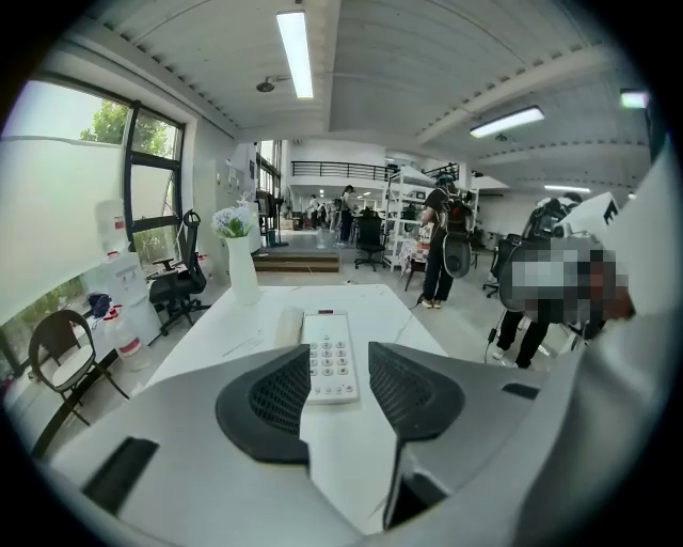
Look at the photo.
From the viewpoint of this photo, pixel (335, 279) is 105.6 inches away.
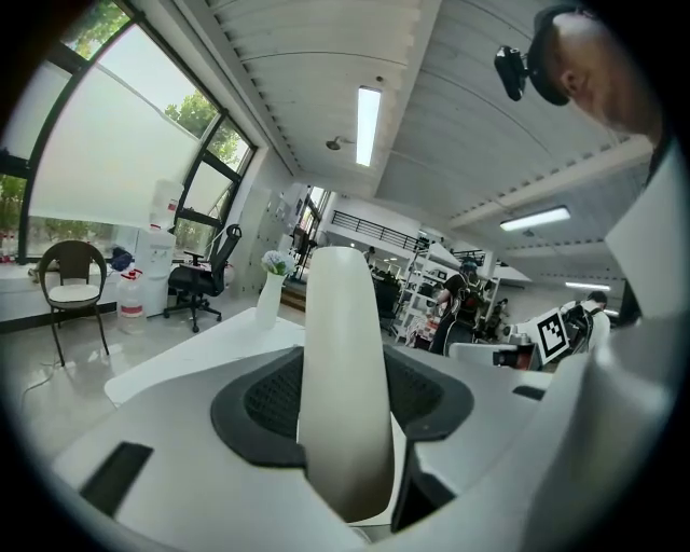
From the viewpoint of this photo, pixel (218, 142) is 62.4 inches away.
